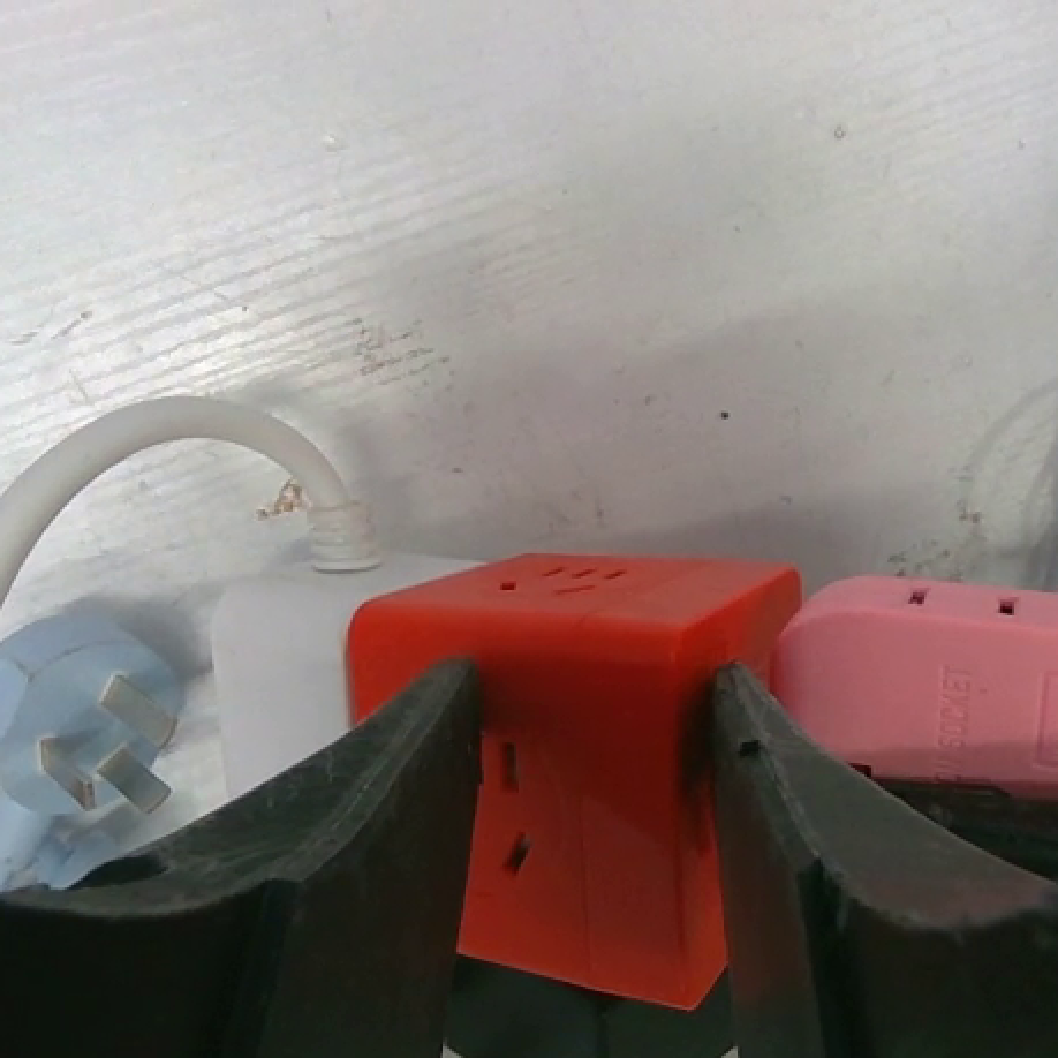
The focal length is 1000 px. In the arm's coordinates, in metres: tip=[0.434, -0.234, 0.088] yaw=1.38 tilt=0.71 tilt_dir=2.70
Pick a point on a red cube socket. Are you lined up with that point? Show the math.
Red cube socket: pixel (623, 611)
Spot straight below the gripper: (592, 678)
Gap right in the image ≈ 0.004 m
Gap up in the image ≈ 0.012 m
Image right, in the arm's axes = (cos(yaw), sin(yaw)) = (cos(1.38), sin(1.38)) = (0.190, 0.982)
Image up, in the arm's axes = (-sin(yaw), cos(yaw)) = (-0.982, 0.190)
Move = gap right × image right + gap up × image up = 0.004 × (0.190, 0.982) + 0.012 × (-0.982, 0.190) = (-0.011, 0.006) m
Target = tip + move = (0.434, -0.234) + (-0.011, 0.006) = (0.423, -0.228) m
Length of the move = √((-0.011)² + 0.006²) = 0.013 m
Lined up (within 0.02 m)? 0.013 < 0.02, so yes
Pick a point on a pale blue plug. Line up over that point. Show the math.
Pale blue plug: pixel (81, 750)
Spot straight below the gripper: (592, 678)
Gap right in the image ≈ -0.091 m
Gap up in the image ≈ -0.026 m
Image right, in the arm's axes = (cos(yaw), sin(yaw)) = (cos(1.38), sin(1.38)) = (0.190, 0.982)
Image up, in the arm's axes = (-sin(yaw), cos(yaw)) = (-0.982, 0.190)
Move = gap right × image right + gap up × image up = -0.091 × (0.190, 0.982) + (-0.026) × (-0.982, 0.190) = (0.008, -0.094) m
Target = tip + move = (0.434, -0.234) + (0.008, -0.094) = (0.442, -0.328) m
Length of the move = √(0.008² + (-0.094)²) = 0.094 m
Lined up before moving (within 0.02 m)? 0.094 ≥ 0.02, so no
